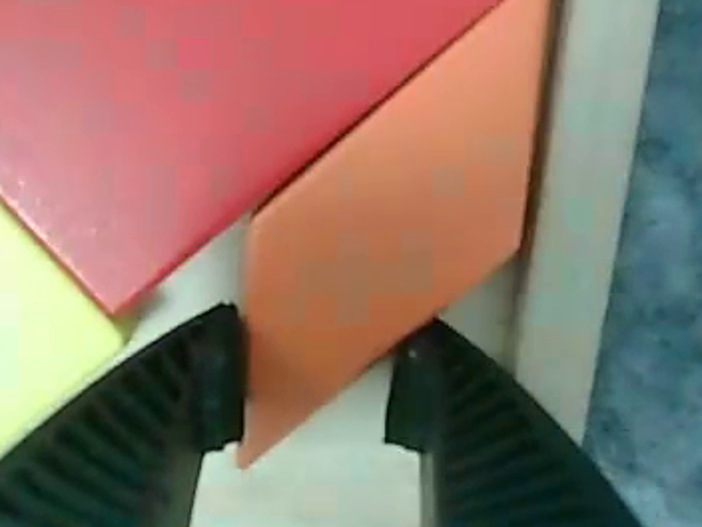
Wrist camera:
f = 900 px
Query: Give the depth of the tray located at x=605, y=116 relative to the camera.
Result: 0.114 m
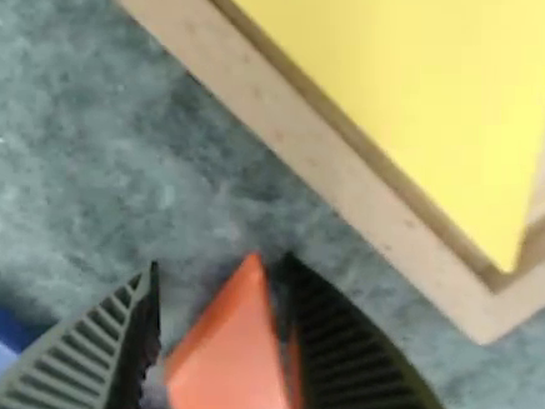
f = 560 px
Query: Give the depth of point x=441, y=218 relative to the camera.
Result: 0.107 m
